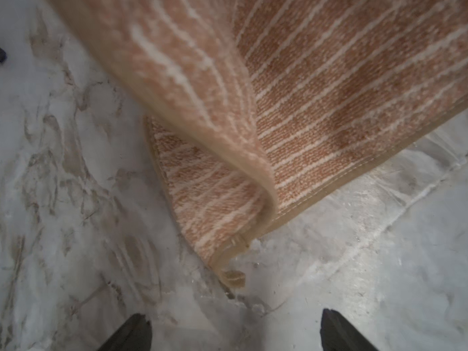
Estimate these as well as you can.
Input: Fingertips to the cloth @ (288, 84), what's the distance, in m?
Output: approx 0.119 m
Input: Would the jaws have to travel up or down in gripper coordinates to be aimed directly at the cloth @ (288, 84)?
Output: up
